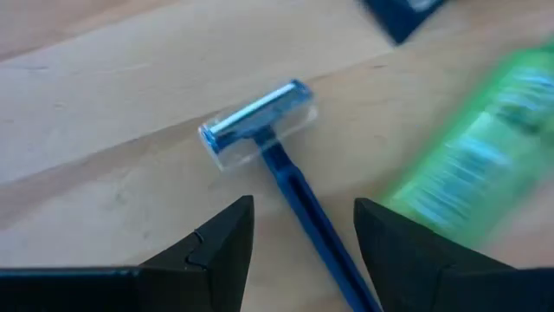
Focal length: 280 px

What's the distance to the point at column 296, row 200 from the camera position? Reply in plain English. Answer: Estimated at 11.8 cm.
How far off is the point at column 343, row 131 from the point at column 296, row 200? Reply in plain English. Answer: Looks like 3.5 cm.
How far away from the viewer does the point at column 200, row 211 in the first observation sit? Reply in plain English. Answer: It's roughly 12.3 cm from the lens.
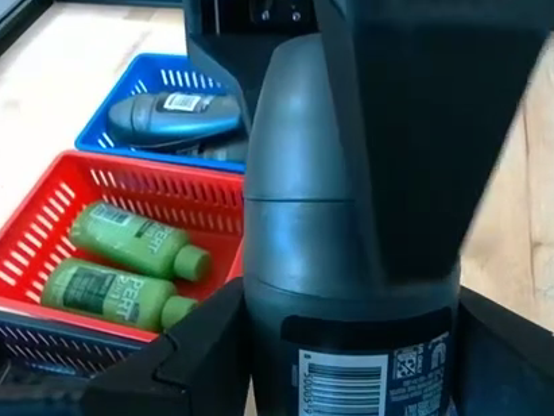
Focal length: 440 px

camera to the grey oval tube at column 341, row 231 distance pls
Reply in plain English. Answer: Roughly 7.6 cm.
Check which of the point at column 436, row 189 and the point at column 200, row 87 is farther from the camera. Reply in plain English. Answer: The more distant is the point at column 200, row 87.
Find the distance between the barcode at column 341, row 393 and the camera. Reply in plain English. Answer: Its depth is about 7.7 cm.
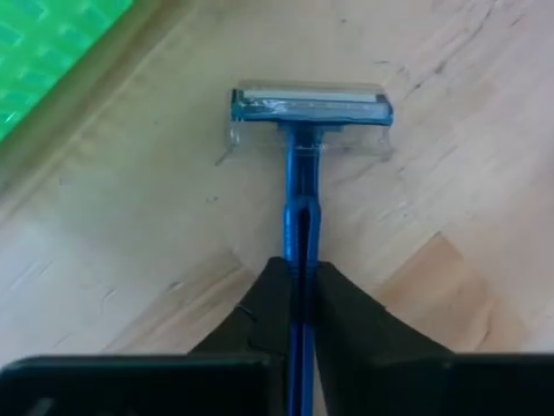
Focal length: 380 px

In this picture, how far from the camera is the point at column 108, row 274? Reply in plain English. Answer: That's 10.8 cm.
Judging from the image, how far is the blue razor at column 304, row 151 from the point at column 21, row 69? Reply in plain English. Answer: Around 7.0 cm.
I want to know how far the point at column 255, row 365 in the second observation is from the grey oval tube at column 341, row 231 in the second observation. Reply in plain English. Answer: Close to 3.5 cm.
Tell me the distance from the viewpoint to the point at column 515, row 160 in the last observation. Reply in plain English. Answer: Around 10.5 cm.
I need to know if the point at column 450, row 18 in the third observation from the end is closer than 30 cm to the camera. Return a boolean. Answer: true
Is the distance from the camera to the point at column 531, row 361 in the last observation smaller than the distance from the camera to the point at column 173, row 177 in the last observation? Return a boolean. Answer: true
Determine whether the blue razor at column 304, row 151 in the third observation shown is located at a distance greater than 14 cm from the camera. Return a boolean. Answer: false
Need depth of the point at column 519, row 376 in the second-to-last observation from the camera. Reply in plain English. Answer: That's 6.5 cm.
